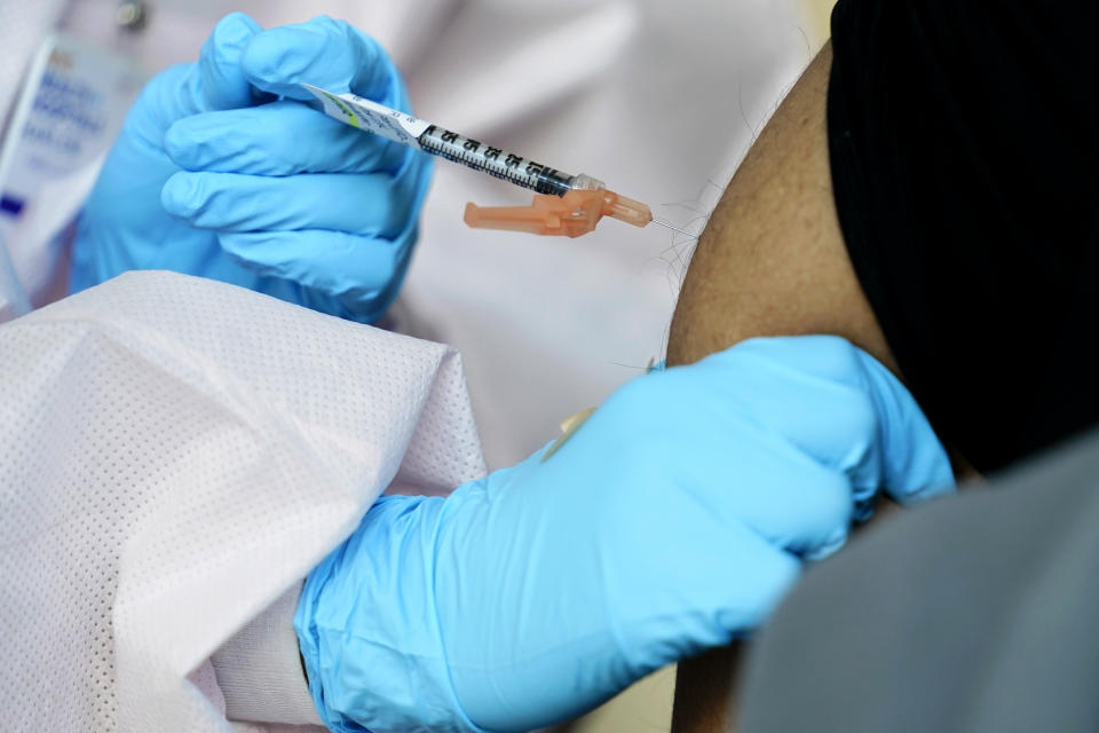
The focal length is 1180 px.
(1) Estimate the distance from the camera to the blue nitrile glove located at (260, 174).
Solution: 32.9 centimetres.
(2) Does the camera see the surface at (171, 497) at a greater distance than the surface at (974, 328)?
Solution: Yes.
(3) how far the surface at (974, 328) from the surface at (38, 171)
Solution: 26.0 centimetres.
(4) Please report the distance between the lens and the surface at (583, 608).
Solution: 24.0 centimetres.
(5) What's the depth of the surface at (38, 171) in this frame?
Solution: 34.0 centimetres.
